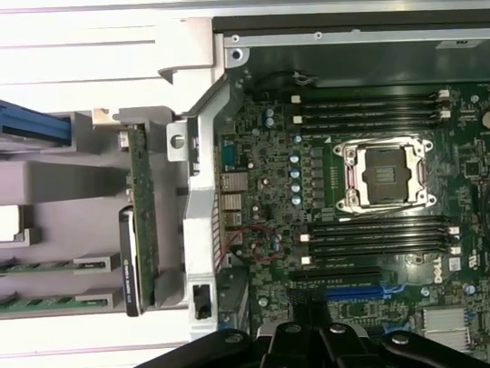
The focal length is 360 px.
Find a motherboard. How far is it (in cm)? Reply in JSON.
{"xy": [351, 186], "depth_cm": 35.8}
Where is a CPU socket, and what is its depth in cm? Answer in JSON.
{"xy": [386, 180], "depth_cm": 36.1}
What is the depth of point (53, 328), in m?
0.369
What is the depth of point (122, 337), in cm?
37.0
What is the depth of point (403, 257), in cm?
36.2
